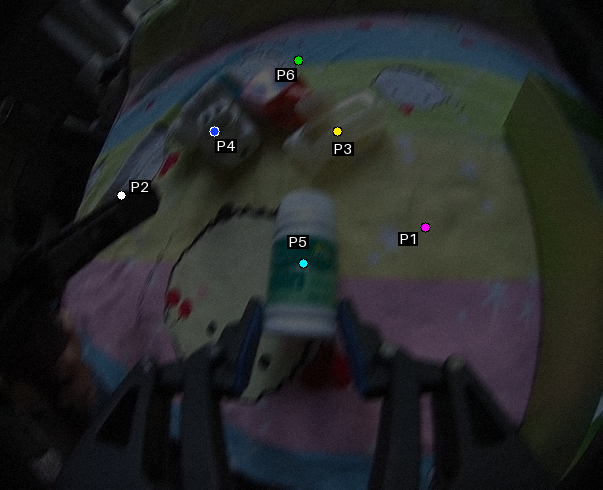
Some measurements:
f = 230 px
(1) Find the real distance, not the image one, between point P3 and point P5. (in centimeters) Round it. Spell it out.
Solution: Ten centimetres.
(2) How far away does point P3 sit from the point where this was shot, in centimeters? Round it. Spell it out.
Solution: Fifteen centimetres.
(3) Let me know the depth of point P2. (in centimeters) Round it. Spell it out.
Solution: Eight centimetres.
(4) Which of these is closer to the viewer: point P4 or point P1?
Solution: Point P1.
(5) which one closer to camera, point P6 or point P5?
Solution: Point P5.
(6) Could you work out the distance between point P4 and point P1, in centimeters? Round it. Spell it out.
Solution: Eighteen centimetres.
